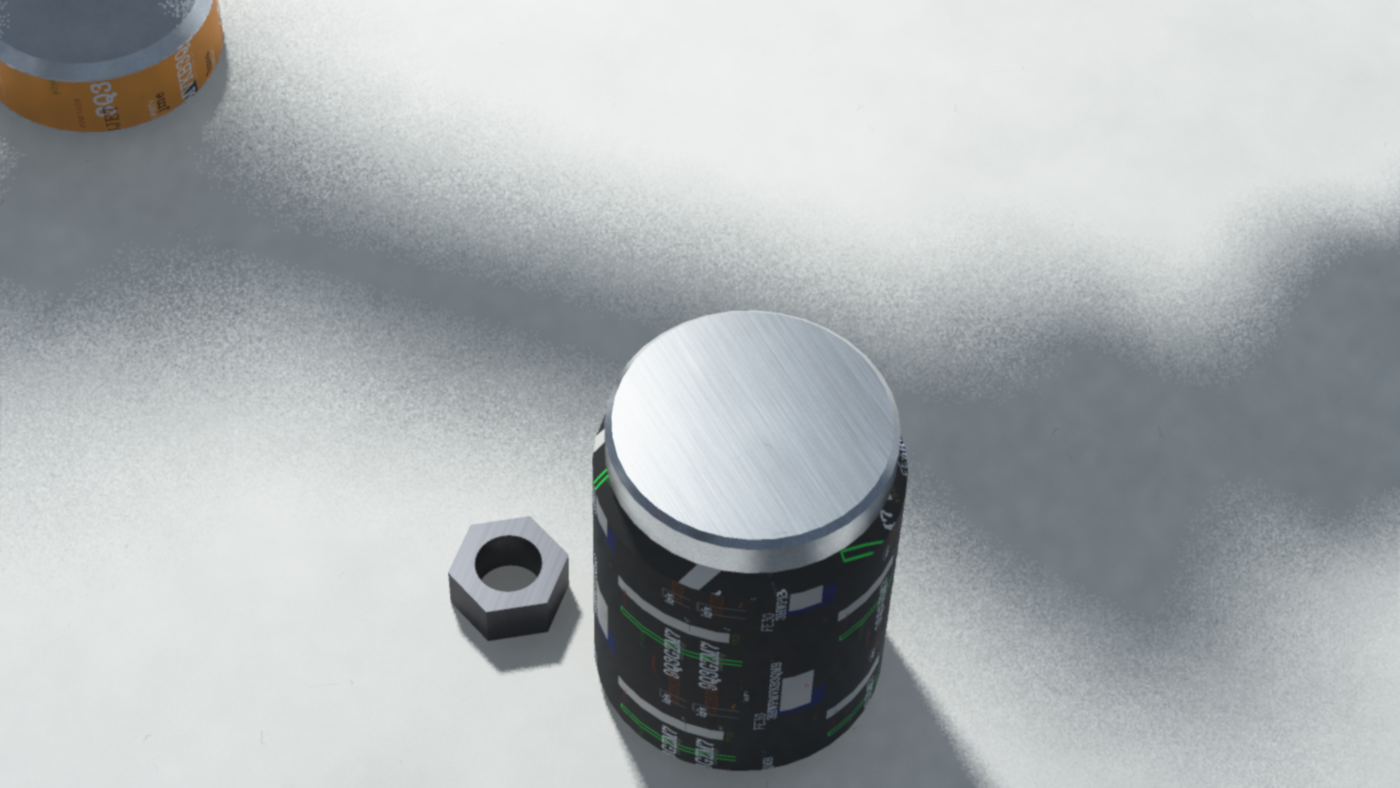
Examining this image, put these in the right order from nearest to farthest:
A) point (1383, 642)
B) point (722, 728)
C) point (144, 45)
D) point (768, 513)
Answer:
point (768, 513)
point (722, 728)
point (1383, 642)
point (144, 45)

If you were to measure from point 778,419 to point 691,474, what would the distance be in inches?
1.18

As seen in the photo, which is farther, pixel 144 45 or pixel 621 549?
pixel 144 45

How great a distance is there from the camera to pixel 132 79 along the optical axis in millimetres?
967

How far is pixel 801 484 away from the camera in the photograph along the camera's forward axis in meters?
0.761

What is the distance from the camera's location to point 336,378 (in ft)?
3.044

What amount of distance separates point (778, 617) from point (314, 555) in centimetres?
18.2

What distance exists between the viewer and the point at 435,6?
102.9cm

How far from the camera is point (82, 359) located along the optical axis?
93.0 cm

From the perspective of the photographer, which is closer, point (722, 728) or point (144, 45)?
point (722, 728)

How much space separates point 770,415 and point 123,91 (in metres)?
0.310

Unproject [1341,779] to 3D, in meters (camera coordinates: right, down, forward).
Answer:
(0.191, 0.115, 0.848)

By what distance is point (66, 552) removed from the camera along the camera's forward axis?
88.5 cm

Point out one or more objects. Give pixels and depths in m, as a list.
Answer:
- jar (745, 538): 0.750 m

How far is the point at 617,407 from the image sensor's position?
77.5 cm

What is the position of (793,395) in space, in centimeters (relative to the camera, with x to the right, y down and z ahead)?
(2.5, 0.0, 77.9)

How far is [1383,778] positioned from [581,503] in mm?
259

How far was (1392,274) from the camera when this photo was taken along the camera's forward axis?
37.99 inches
